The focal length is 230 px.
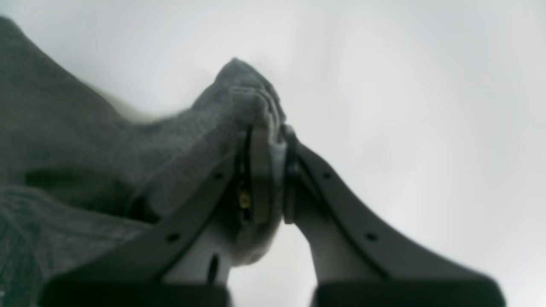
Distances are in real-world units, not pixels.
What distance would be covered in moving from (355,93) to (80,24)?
10.52 inches

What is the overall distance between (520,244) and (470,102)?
15.9 centimetres

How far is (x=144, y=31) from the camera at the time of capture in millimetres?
212

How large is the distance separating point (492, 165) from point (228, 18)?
1.037 feet

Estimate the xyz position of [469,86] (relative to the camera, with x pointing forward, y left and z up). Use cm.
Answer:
(26.1, -22.1, 7.6)

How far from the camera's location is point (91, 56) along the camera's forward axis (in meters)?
0.204

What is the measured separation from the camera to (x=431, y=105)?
9.96 inches

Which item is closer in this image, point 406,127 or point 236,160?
point 236,160

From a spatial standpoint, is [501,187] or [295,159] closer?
[295,159]

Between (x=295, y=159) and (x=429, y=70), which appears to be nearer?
(x=295, y=159)

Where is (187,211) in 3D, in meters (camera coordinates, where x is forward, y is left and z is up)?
(0.068, 0.025, -0.017)

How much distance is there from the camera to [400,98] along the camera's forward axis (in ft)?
0.821

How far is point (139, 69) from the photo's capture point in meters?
0.207

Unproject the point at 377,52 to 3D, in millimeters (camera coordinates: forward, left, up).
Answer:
(255, -114, 111)

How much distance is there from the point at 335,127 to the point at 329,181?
0.167 meters

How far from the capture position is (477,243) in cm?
23.9

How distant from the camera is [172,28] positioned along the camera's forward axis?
0.215 metres

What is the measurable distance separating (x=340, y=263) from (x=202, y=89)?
188 mm

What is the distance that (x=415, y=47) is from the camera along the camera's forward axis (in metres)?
0.261

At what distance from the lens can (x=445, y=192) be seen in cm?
24.3

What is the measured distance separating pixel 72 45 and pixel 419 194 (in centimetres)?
35.8
